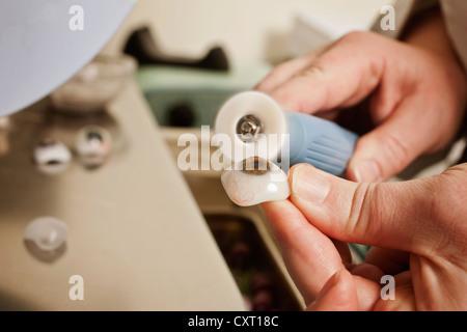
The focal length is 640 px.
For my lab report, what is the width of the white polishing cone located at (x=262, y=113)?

2.7 cm

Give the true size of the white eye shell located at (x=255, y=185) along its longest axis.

2.4 cm

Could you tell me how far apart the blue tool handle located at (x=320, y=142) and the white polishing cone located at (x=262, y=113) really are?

4.0 cm

